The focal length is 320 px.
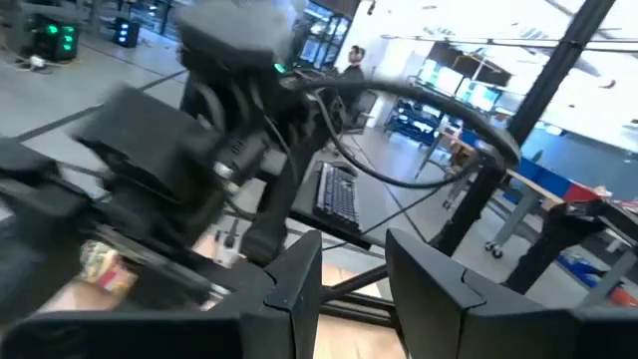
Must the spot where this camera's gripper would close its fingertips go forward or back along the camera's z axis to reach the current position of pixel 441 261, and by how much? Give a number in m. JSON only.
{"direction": "back", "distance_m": 0.031}

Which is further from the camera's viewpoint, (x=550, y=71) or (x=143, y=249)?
(x=550, y=71)

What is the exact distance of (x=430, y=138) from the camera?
5637 millimetres

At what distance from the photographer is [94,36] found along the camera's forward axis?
4978 millimetres

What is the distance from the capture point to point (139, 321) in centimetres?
3.5

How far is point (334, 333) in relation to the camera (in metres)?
0.667

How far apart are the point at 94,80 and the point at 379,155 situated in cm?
389.8

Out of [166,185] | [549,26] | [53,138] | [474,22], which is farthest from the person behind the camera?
[474,22]

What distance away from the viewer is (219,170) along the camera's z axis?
6.87 inches

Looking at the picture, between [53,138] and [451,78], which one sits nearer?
[53,138]

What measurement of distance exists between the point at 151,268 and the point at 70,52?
501.7 centimetres

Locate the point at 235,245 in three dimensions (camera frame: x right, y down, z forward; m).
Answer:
(-0.200, 0.146, 0.752)

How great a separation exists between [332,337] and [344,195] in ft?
1.710

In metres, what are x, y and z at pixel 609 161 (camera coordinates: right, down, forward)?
(3.410, -0.260, 3.783)

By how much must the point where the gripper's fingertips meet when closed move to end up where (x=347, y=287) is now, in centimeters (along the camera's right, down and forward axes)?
(4.5, 20.4, 57.8)

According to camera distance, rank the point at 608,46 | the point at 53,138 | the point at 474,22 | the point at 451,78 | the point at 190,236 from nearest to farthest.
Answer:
1. the point at 190,236
2. the point at 53,138
3. the point at 608,46
4. the point at 474,22
5. the point at 451,78

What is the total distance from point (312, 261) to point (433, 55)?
6.031 meters

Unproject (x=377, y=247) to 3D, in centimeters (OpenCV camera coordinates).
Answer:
(17.2, 20.0, 99.8)

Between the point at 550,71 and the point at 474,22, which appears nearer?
the point at 550,71

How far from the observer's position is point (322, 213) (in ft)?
3.094

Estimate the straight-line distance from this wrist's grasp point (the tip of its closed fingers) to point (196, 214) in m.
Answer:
0.108

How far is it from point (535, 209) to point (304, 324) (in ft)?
14.844

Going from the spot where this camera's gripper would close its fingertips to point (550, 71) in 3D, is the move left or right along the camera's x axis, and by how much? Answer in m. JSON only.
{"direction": "right", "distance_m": 0.386}

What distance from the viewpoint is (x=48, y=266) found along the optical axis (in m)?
0.163

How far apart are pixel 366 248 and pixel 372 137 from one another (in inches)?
194.77

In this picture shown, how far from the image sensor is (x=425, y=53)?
5.414 m

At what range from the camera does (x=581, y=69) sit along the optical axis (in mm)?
4486
